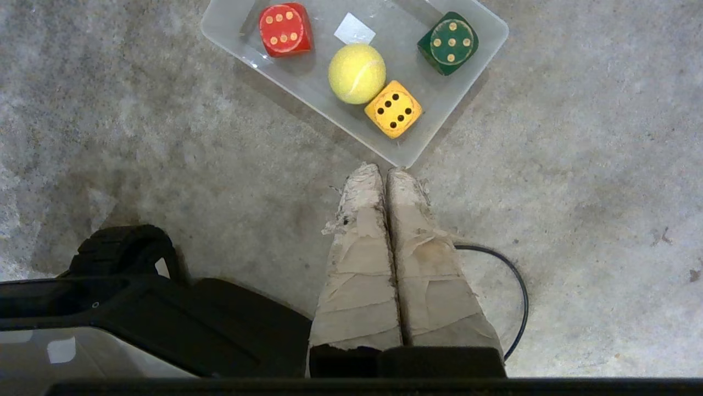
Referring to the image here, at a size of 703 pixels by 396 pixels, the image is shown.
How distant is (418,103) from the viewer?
433 mm

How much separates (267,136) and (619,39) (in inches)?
17.16

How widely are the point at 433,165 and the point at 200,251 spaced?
0.349 m

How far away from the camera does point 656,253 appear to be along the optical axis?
1.557 feet

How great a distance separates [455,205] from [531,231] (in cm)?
11.1

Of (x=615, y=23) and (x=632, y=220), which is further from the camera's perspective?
(x=632, y=220)

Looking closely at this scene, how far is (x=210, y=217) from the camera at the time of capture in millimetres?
492

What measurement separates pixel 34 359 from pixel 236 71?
0.345 metres

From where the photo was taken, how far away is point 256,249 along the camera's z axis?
50.1cm

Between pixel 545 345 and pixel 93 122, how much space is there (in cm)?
71.1

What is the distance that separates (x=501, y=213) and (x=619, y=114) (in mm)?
182

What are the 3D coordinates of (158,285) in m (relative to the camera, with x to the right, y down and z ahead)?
(-0.187, 0.083, 0.339)

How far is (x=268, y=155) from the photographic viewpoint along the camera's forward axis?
18.23 inches

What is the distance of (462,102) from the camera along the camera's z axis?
0.431m

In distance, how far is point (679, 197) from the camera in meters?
0.451

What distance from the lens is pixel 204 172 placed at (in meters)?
0.474

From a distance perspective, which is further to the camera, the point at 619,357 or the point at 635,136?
the point at 619,357

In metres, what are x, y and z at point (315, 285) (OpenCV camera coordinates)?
(-0.053, 0.126, 0.512)

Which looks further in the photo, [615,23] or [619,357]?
[619,357]

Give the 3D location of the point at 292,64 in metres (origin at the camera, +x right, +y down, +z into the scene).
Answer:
(-0.073, -0.164, 0.430)

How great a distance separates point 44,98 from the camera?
460 mm
